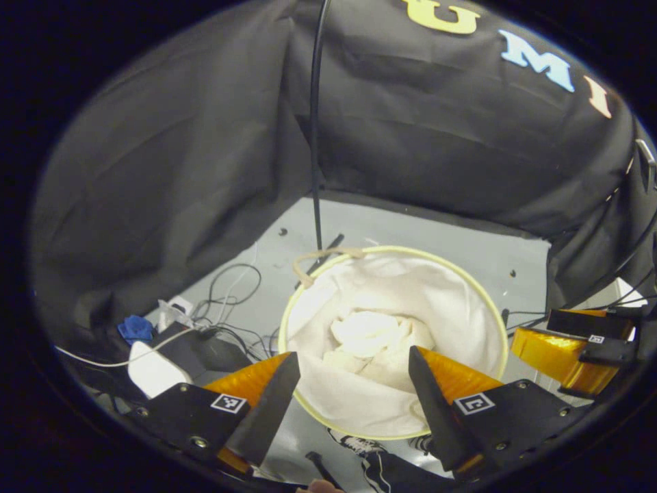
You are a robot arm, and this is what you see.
Input: What depth would a depth sensor at the camera report for the spot at pixel (469, 173)? Roughly is fine.
Output: Maybe 0.81 m.
Input: Estimate the distance that separates the hamper located at (306, 302) and the floor located at (436, 233). Roughly is fine.
Output: About 0.90 m, straight-line.
Input: Check whether the distance from the camera to the spot at pixel (351, 107) is below 0.35 m. Answer yes or no.
Output: no
Input: Under 0.5 m from the camera, the floor located at (436, 233)? Answer yes or no.
Output: no
Input: how much deeper in the frame is the spot at pixel (256, 266) than the spot at pixel (313, 96)
Roughly is fine.
Output: Roughly 0.61 m farther from the camera.
